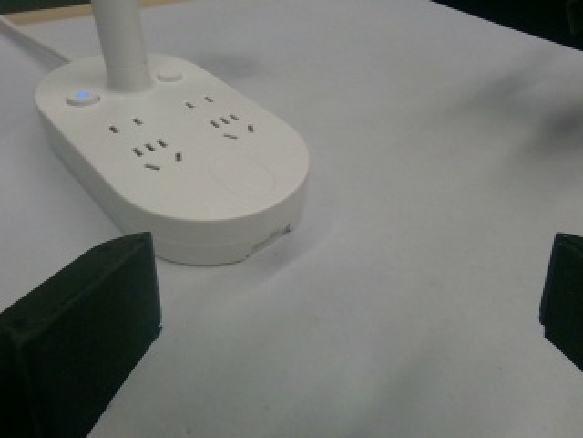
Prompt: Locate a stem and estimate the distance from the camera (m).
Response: <121, 42>, 0.213 m

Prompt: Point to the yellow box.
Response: I don't see the yellow box anywhere in the frame.

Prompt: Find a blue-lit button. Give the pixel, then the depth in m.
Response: <79, 93>, 0.224 m

